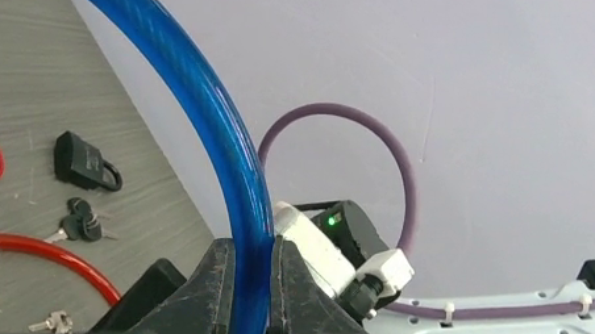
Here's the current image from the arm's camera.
Prompt: Please tell me how long the small black lock seen at (80, 165) is. [cm] Reply in plain English.
Response: 9.0 centimeters end to end.

